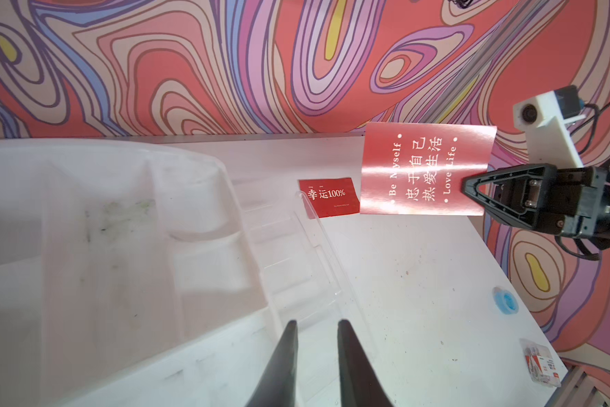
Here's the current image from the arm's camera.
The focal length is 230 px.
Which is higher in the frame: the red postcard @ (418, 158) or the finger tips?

the red postcard @ (418, 158)

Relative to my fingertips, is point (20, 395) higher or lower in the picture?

lower

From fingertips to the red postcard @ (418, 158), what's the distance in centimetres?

about 22.5 cm

